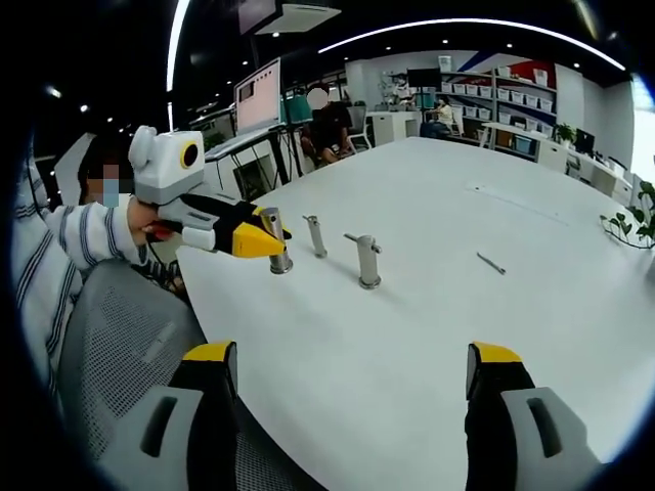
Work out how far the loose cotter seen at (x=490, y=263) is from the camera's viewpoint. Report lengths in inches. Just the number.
9.8
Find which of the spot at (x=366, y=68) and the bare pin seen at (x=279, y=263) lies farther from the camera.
spot at (x=366, y=68)
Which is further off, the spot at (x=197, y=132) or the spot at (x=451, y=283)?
spot at (x=451, y=283)
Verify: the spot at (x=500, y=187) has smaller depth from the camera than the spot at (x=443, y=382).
No.
